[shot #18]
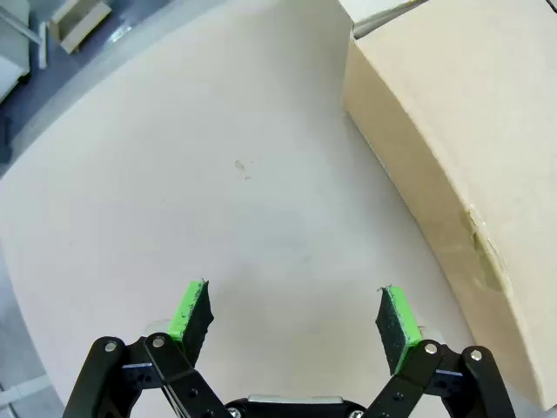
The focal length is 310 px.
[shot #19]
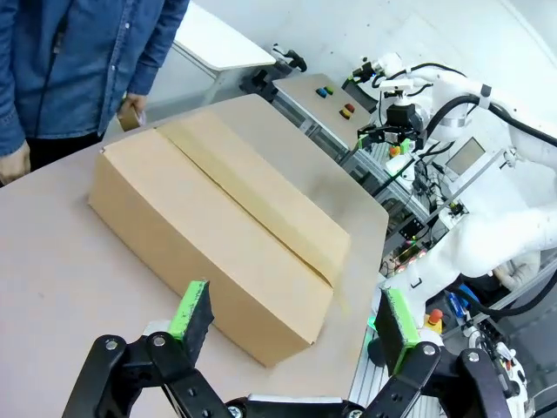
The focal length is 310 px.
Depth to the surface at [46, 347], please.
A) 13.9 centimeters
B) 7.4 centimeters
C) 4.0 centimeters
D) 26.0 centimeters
D
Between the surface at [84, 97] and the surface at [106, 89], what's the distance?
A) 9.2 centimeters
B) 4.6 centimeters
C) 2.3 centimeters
B
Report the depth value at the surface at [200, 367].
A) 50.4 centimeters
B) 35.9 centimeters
B
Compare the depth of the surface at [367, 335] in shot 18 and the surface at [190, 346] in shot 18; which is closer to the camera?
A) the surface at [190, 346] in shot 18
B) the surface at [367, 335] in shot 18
A
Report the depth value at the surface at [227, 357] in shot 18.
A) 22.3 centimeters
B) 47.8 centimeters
A
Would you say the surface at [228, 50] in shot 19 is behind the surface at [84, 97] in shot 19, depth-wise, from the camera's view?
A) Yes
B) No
A
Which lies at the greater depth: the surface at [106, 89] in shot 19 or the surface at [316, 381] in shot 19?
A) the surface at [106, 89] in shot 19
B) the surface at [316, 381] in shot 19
A
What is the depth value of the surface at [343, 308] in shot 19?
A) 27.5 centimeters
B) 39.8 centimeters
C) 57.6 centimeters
C
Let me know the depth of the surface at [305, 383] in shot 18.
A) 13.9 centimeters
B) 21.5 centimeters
B
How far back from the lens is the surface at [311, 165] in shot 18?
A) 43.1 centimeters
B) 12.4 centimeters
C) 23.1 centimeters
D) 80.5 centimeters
C
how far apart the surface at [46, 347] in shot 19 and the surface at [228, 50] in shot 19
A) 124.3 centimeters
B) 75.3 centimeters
A
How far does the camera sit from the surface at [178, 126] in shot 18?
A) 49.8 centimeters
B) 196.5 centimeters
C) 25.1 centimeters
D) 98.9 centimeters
C
